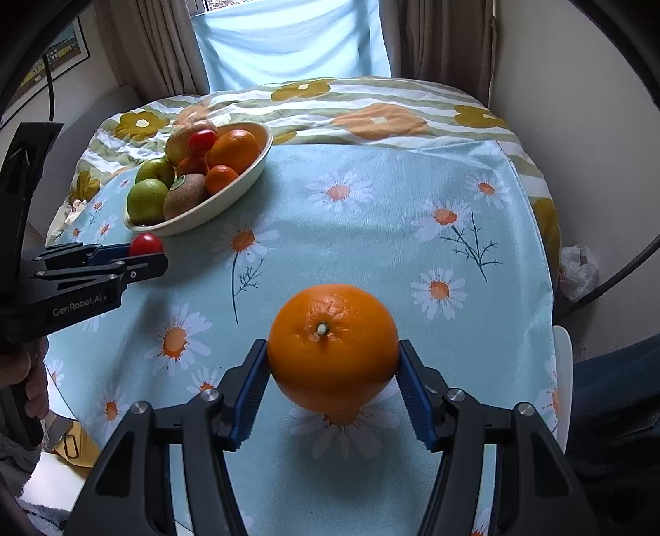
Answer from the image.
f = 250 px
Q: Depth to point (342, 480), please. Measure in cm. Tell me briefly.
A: The estimated depth of point (342, 480) from the camera is 11.1 cm.
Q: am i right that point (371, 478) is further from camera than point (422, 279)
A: No.
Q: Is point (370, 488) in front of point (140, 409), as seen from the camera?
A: No.
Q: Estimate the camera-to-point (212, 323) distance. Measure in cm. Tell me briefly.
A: Along the camera's viewing axis, point (212, 323) is 17.2 cm out.
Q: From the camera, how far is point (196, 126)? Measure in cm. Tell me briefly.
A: Measured from the camera, point (196, 126) is 22.6 cm away.
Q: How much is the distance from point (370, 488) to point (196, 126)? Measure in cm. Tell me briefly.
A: Going straight from point (370, 488) to point (196, 126) covers 37.0 cm.
